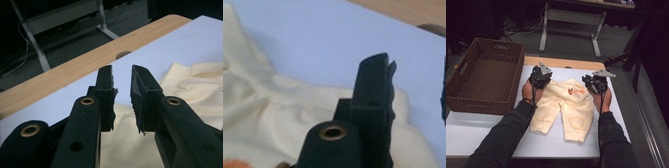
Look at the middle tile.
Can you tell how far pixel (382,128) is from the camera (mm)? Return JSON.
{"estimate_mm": 74}
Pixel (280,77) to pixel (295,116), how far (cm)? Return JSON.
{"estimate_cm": 4.7}
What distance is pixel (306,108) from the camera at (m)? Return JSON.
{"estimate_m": 0.221}
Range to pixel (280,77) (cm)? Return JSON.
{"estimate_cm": 25.1}
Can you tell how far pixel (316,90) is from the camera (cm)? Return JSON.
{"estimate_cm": 23.1}
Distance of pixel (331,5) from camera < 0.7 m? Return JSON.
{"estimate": true}
